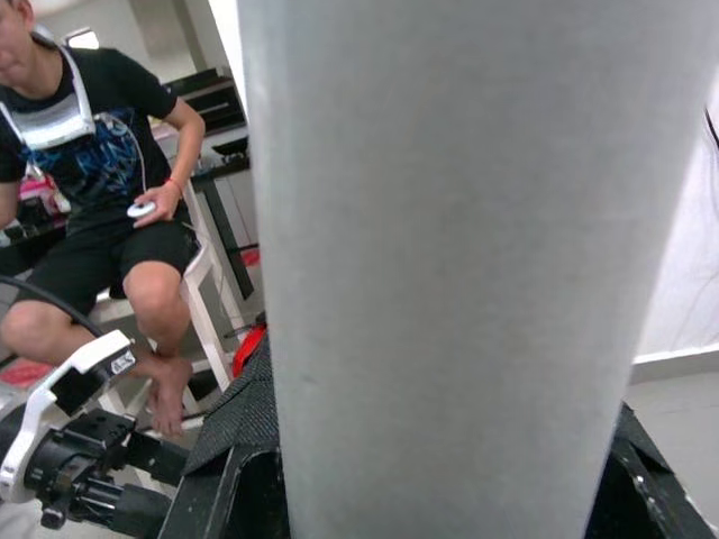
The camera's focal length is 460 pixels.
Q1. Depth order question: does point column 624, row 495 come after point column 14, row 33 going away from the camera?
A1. no

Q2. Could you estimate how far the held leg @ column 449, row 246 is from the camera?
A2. 0.046 meters

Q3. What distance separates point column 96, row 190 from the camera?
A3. 1.158 meters

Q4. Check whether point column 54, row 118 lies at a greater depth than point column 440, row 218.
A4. yes

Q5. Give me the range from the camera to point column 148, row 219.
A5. 1.211 meters

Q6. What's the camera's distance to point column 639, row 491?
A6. 0.061 meters

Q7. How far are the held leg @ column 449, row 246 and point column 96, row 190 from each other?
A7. 1.322 meters

